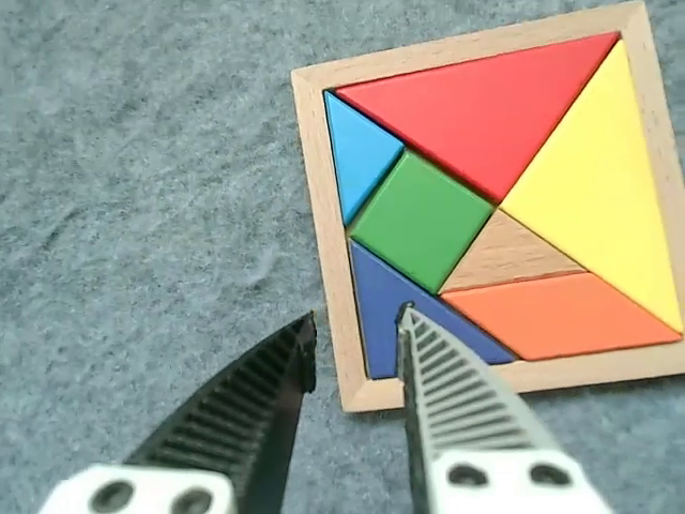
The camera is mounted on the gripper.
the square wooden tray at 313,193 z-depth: 16.9 centimeters.
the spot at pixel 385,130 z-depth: 16.6 centimeters.
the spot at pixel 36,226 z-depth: 18.8 centimeters.
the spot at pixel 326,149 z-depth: 16.9 centimeters.
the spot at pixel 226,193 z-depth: 18.1 centimeters.
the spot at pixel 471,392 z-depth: 9.5 centimeters.
